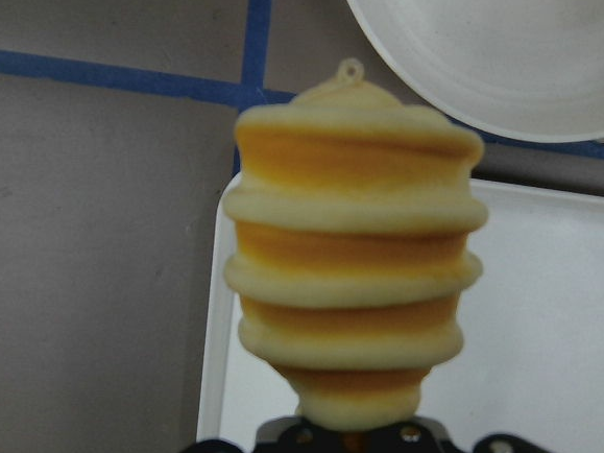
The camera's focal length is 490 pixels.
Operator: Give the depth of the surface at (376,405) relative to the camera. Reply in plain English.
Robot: Its depth is about 0.114 meters.
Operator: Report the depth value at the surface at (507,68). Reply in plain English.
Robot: I'd say 0.207 meters.
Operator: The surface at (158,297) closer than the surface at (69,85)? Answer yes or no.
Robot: No.
